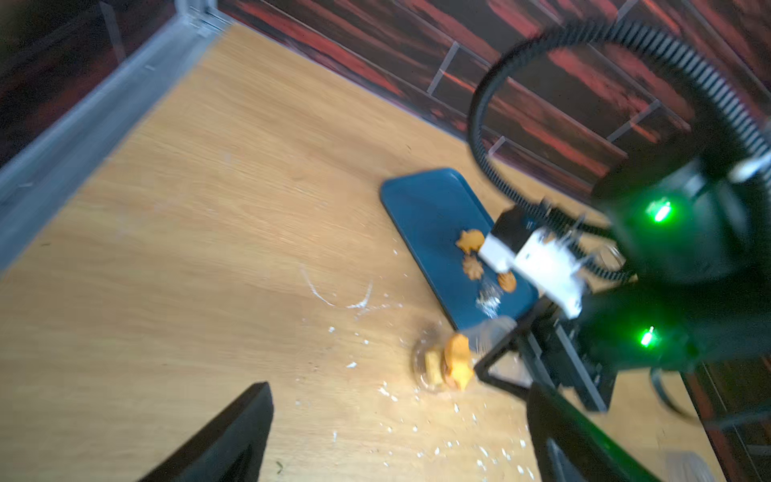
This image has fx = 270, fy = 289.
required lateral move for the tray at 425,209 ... right
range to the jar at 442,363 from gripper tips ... 239 mm
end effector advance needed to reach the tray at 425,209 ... 404 mm
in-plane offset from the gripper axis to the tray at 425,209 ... 56 mm to the right, then 82 mm down
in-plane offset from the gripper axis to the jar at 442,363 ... 55 mm to the right, then 169 mm down
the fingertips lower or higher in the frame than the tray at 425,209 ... lower
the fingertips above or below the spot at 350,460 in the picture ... above
